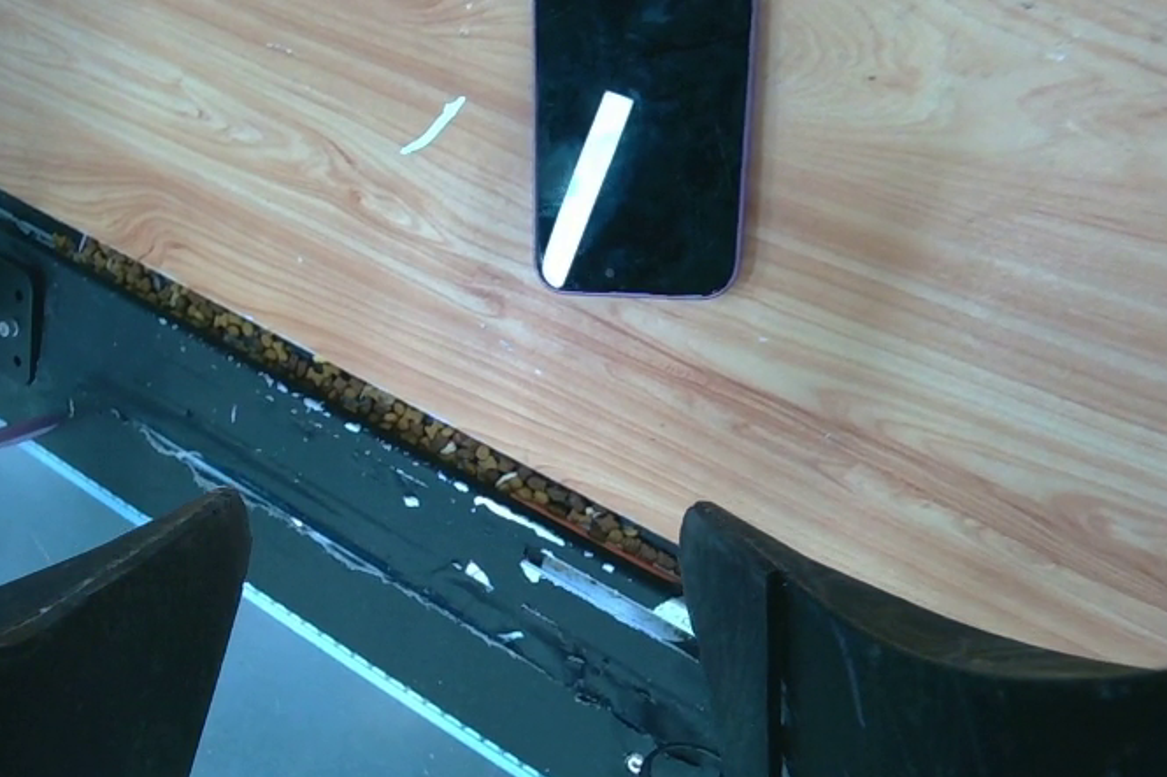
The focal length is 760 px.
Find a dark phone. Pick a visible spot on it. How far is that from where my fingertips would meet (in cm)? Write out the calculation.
Where the fingertips would meet: at (460, 507), depth ≈ 14.9 cm
Dark phone: at (639, 60), depth ≈ 23.7 cm
Ahead = object depth − fingertip depth = 23.7 − 14.9 = 8.8 cm
Right of the fingertips ≈ 5.3 cm
Down from the fingertips ≈ -13.1 cm
Distance = √(ahead² + right² + down²) = √(8.8² + 5.3² + (-13.1)²) = 16.6 cm
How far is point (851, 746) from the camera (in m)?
0.075
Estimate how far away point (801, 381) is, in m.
0.252
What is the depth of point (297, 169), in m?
0.316
